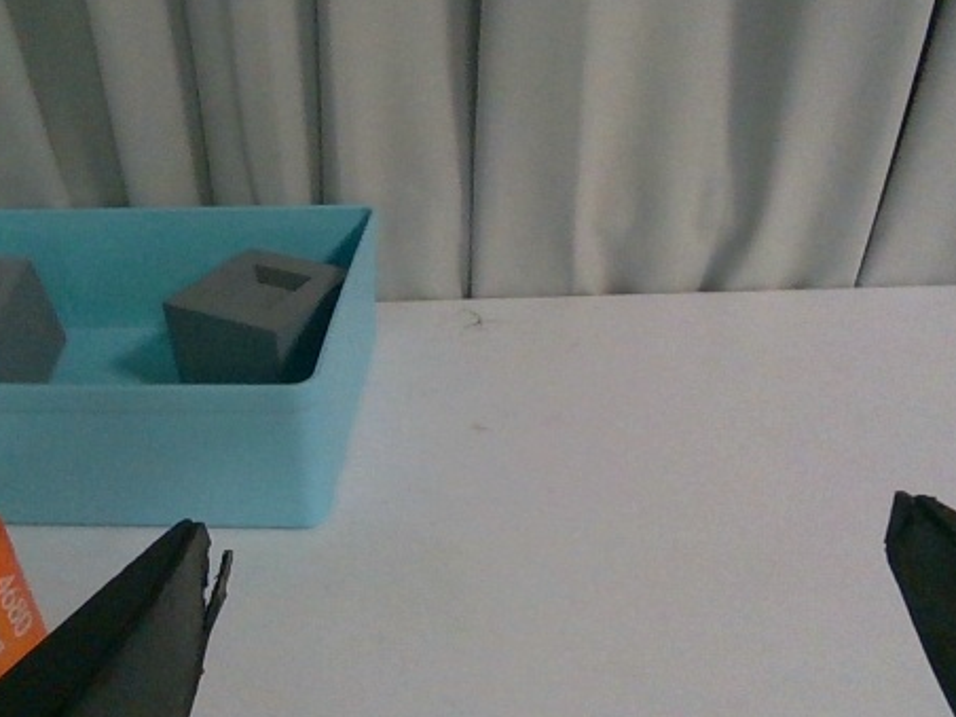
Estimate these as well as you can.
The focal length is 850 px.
Q: To sit in the horizontal centre of the image, should the box at (11, 455) move right or left?
A: Right.
Q: Would the gripper's fingertips pass the box at (11, 455) on a forward move of 43 cm?
A: Yep.
